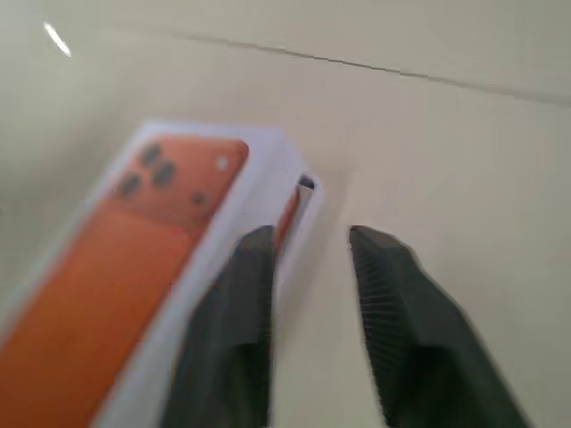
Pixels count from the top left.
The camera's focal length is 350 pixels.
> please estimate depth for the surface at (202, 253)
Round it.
Estimated at 14 cm.
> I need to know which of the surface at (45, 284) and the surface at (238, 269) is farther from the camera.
Looks like the surface at (45, 284).
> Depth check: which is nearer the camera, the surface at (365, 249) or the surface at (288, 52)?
The surface at (365, 249) is closer.
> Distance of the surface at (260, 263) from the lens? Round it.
About 8 cm.
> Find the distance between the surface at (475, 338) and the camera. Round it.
Close to 6 cm.
